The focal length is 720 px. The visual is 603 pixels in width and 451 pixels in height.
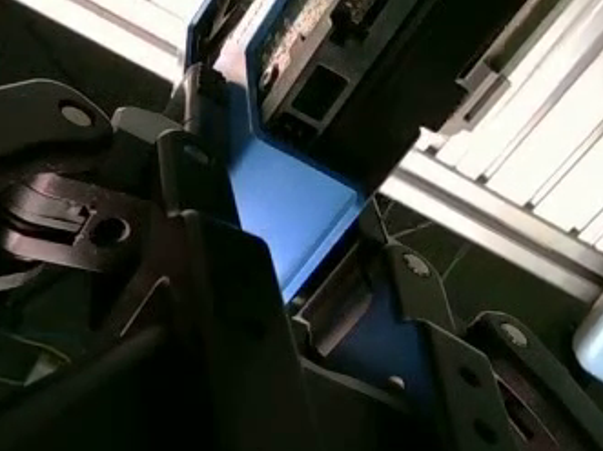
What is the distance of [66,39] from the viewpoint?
4.039 ft

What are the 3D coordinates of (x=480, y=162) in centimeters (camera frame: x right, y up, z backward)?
(11.1, 4.0, -46.7)

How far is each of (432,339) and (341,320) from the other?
1.04 inches

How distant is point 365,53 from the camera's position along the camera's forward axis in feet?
0.40

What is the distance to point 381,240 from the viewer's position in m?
0.14

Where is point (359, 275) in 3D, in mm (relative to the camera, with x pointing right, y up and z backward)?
(10, -9, -134)

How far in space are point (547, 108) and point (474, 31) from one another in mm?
357

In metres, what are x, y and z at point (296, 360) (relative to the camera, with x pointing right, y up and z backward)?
(-0.001, -0.015, -0.083)

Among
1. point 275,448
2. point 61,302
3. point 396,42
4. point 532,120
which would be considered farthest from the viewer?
point 61,302

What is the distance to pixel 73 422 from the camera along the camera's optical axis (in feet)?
0.23

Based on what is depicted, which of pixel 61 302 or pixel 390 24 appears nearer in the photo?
pixel 390 24

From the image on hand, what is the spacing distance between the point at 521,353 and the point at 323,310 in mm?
35

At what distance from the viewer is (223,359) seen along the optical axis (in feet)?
0.25

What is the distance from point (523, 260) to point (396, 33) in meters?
0.42

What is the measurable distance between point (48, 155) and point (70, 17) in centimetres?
32.8

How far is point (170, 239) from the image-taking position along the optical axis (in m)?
0.10

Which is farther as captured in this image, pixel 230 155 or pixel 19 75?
pixel 19 75

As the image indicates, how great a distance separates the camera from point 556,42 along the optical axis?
1.407 ft

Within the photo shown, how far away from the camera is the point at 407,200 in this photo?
478mm

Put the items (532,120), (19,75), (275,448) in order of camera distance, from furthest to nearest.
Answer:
1. (19,75)
2. (532,120)
3. (275,448)

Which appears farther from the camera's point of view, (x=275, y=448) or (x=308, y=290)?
(x=308, y=290)

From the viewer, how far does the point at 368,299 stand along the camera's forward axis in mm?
126

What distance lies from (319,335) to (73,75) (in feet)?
4.08
